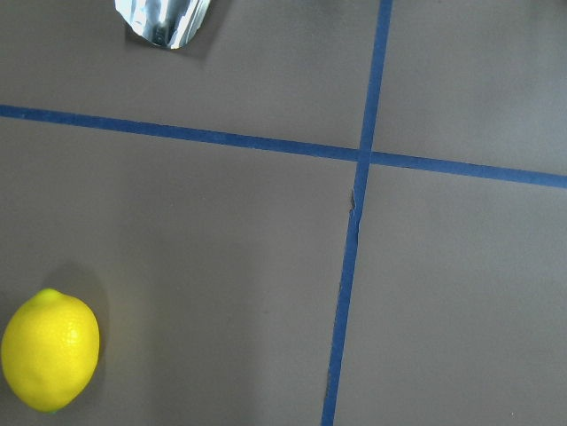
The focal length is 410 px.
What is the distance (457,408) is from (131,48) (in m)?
0.40

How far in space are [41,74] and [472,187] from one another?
14.58 inches

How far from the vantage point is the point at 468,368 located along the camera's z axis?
33.7cm

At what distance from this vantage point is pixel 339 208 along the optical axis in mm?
337

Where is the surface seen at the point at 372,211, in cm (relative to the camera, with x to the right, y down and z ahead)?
(7.2, 0.0, 33.7)

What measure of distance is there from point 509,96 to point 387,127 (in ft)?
0.33

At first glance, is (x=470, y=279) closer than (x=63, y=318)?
No

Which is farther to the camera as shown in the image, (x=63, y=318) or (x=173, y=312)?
(x=173, y=312)

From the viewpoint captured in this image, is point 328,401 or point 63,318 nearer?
point 63,318

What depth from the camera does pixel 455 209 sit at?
0.34 meters

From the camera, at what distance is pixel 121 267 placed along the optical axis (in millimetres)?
345

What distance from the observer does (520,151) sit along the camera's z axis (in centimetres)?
33.2

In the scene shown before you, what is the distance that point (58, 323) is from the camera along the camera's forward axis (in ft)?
0.97

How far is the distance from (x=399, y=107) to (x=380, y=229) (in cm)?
10.0

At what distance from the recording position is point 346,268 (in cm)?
33.8

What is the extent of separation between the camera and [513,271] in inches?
13.16

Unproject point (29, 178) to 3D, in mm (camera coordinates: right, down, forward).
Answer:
(-215, -28, 345)

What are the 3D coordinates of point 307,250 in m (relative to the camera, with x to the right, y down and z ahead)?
(0.019, 0.032, 0.339)

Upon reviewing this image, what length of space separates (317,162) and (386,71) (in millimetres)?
93

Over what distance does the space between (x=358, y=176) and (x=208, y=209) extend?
0.13 m

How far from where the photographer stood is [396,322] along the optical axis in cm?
33.8
